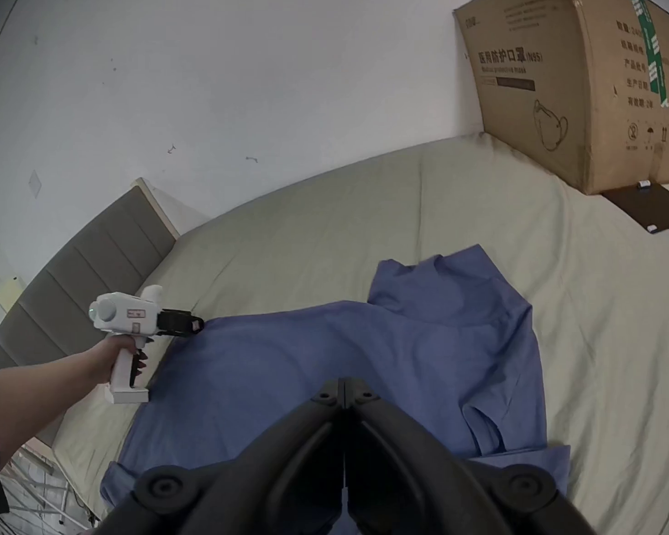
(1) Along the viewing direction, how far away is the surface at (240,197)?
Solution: Approx. 1.086 metres
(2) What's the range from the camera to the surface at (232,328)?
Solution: Approx. 0.419 metres
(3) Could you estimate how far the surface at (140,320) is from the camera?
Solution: Approx. 0.324 metres
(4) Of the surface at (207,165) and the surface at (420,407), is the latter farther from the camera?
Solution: Nope
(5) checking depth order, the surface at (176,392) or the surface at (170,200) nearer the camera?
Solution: The surface at (176,392)
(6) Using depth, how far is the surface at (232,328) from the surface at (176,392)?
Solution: Approx. 0.154 metres
